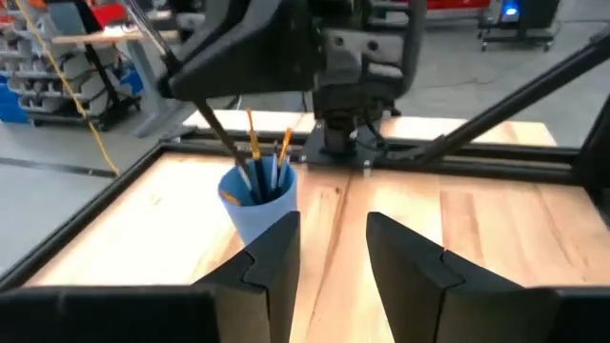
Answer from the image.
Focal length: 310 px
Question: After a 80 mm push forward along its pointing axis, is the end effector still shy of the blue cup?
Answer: Yep.

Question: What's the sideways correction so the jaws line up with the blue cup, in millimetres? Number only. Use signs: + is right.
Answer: -65

